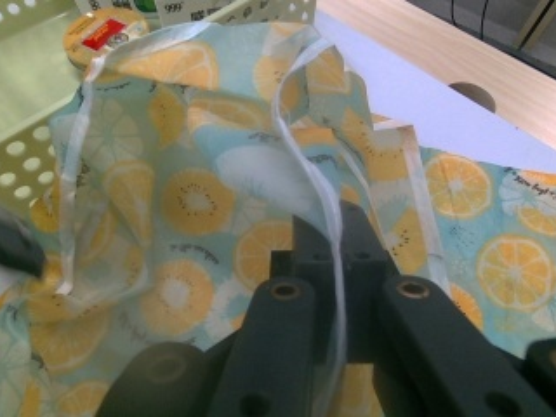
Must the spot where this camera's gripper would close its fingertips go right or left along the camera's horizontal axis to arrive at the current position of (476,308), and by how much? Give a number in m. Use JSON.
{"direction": "right", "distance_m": 0.111}

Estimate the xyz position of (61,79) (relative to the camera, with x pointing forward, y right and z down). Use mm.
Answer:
(320, -180, -108)

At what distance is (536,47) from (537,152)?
139.2 cm

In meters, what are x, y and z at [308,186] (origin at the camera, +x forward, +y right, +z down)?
(0.101, 0.008, -0.006)

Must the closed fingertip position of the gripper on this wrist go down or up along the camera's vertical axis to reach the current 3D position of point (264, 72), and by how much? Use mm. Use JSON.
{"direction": "up", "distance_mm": 58}

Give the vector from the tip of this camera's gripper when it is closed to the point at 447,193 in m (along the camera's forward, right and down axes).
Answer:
(0.155, 0.109, -0.017)

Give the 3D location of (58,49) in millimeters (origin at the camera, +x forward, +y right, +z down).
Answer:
(336, -193, -140)

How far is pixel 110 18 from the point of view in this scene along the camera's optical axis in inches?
12.64

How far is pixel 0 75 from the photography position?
323mm

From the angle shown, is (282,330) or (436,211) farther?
(436,211)

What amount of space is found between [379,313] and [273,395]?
0.031 m

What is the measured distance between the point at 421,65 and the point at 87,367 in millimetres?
368

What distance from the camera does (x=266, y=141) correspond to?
0.122 meters

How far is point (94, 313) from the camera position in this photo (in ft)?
0.752

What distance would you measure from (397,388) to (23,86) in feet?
1.201

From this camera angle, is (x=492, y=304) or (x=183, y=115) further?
(x=492, y=304)

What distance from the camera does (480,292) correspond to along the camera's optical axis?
0.767ft

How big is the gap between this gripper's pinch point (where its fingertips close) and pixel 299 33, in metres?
0.086

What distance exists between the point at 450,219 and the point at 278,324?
9.02 inches

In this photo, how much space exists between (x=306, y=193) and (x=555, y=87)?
375mm

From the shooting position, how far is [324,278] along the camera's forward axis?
80 millimetres

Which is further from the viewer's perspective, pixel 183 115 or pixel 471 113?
pixel 471 113

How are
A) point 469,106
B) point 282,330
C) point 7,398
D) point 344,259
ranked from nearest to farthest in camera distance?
point 282,330 < point 344,259 < point 7,398 < point 469,106

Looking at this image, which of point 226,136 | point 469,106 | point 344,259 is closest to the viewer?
point 344,259

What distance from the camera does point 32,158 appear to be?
0.703 feet

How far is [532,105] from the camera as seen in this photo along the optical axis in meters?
0.338

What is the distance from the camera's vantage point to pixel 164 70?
0.158 m
